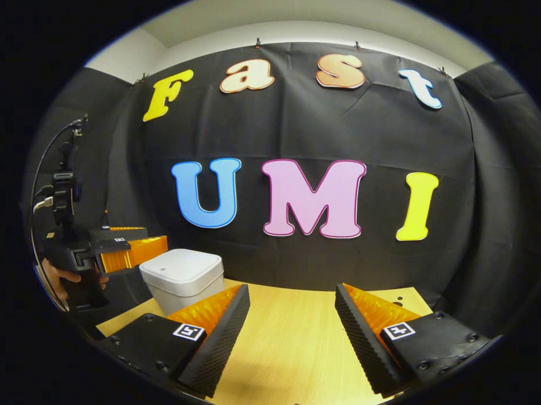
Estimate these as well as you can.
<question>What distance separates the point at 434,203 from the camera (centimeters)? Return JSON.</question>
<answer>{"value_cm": 50.7}</answer>
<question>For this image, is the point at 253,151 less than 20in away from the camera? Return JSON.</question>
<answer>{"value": false}</answer>
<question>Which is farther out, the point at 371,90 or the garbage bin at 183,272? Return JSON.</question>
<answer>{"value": "point at 371,90"}</answer>
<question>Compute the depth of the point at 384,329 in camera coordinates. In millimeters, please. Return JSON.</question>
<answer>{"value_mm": 55}</answer>
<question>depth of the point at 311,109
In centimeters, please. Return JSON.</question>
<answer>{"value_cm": 56.1}</answer>
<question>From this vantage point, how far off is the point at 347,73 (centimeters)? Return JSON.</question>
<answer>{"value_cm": 50.7}</answer>
